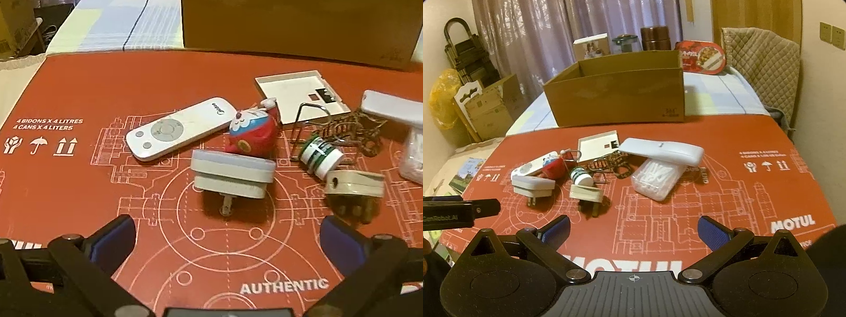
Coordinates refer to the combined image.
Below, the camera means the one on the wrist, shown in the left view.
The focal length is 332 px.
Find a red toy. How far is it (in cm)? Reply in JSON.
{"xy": [253, 134], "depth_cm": 28.8}
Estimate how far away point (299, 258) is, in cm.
24.9
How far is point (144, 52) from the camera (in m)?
0.447
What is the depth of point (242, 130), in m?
0.292
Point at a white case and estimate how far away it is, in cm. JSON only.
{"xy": [421, 119], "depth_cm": 31.0}
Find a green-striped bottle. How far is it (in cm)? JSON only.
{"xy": [320, 156], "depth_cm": 28.8}
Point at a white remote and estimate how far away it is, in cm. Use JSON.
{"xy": [176, 132], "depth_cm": 31.7}
